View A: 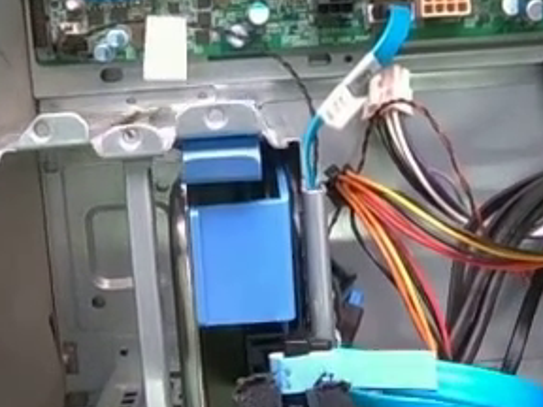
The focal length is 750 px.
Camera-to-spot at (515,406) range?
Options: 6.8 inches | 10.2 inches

6.8 inches

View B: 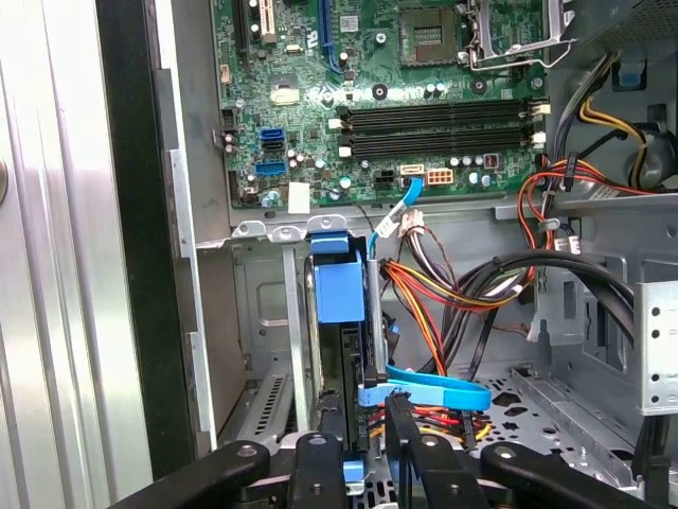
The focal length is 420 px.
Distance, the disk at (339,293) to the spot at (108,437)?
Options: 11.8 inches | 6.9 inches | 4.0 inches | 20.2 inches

11.8 inches

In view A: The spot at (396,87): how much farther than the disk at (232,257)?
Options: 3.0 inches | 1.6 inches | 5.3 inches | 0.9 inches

5.3 inches

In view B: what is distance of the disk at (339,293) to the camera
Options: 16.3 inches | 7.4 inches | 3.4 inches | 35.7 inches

7.4 inches

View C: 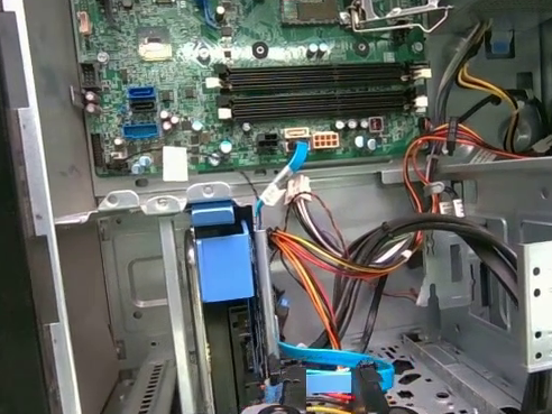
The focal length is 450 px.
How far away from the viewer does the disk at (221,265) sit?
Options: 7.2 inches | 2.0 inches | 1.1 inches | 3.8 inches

7.2 inches

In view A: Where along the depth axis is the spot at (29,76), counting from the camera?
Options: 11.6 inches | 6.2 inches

11.6 inches

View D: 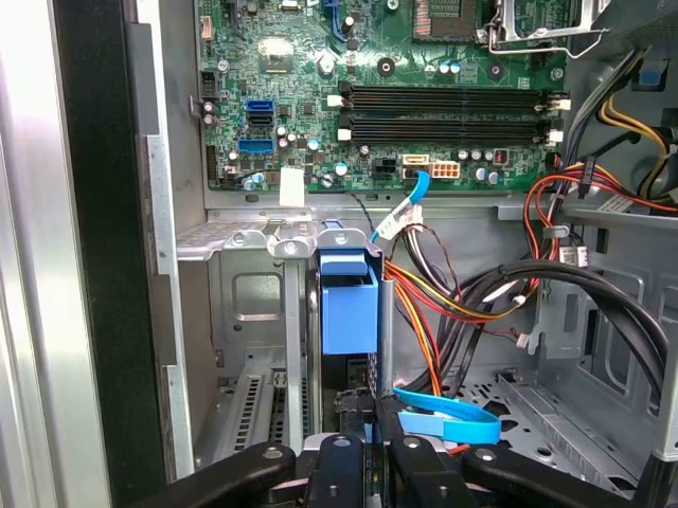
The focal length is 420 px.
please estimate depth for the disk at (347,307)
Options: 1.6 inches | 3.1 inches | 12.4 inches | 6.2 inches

6.2 inches

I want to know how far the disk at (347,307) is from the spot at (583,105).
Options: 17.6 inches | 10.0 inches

10.0 inches

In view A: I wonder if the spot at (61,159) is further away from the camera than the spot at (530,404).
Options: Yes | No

Yes

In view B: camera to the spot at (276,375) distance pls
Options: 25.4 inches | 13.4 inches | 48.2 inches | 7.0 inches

13.4 inches

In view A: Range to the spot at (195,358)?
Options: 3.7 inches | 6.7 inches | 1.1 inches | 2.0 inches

6.7 inches

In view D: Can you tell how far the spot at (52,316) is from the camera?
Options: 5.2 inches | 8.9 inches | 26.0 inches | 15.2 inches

5.2 inches

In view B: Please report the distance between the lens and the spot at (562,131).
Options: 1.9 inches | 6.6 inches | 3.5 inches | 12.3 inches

12.3 inches

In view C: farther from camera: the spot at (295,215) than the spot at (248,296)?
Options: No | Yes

Yes

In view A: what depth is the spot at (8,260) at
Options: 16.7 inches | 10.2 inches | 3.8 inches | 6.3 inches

10.2 inches

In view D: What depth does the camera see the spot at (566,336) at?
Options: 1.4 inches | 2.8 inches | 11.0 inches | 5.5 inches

11.0 inches

